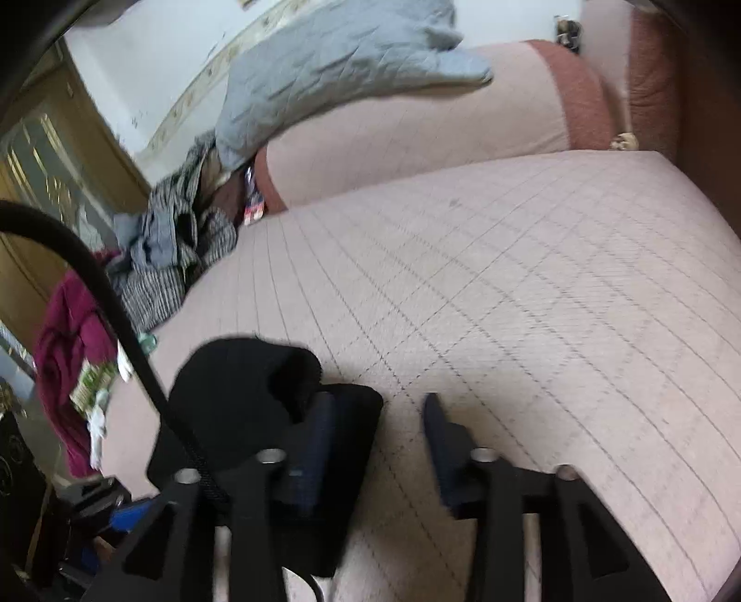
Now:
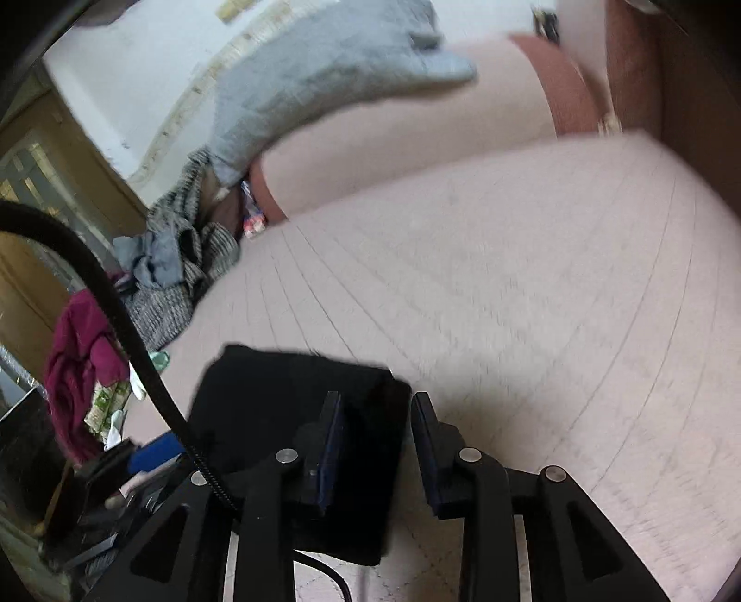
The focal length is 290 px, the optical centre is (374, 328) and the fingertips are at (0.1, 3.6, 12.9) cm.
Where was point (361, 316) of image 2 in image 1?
[347, 314]
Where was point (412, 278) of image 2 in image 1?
[404, 281]
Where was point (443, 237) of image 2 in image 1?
[441, 241]
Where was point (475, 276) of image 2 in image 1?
[470, 284]
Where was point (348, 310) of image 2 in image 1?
[334, 307]
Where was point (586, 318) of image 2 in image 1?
[583, 337]
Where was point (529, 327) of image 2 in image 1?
[522, 340]
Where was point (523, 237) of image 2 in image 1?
[524, 249]
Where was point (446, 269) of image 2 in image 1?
[440, 274]
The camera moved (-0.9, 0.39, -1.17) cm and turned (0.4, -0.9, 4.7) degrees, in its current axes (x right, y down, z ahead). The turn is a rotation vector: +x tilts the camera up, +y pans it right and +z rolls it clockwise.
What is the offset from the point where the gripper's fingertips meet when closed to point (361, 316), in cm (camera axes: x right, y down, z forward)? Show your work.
Match in image 1: (347, 314)
Lens distortion: small
With the camera's turn undone = (347, 314) rotated by (-0.4, 0.9, -4.7) degrees = (351, 318)
Shift in x = 351 - 361 = -10 px
Pixels from centre = 351 - 374 = -23 px
Depth = (focal length × move right - pixels from centre × move ahead) / shift = (290 × (-0.9) - (-23) × (-1.17)) / (-10) = (-261 - 26.91) / (-10) = -287.91 / (-10) = 28.8 cm
Right of the camera = (x - centre x) × depth / focal length = (361 - 374) × 28.8 / 290 = -1.3 cm
Down from the camera = (y - centre y) × depth / focal length = (316 - 328) × 28.8 / 290 = -1.2 cm
Offset = (right, down, depth) - fingertips = (-1.3, -1.2, 28.8) - (0.1, 3.6, 12.9) = (-1.4, -4.8, 15.9) cm
Is that point where the fingertips would close? no
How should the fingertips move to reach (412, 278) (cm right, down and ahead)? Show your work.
Match in image 1: (404, 281)
Lens distortion: small
With the camera's turn undone = (404, 281) rotated by (-0.4, 0.9, -4.7) degrees = (405, 281)
Shift in x = 405 - 412 = -7 px, too small to triangulate
Estimated depth ≈ 28.6 cm
Right of the camera ≈ 3.8 cm
Down from the camera ≈ -5.1 cm
Offset = (right, down, depth) - fingertips = (3.8, -5.1, 28.6) - (0.1, 3.6, 12.9) = (3.7, -8.7, 15.7) cm
Is that point where the fingertips would close? no
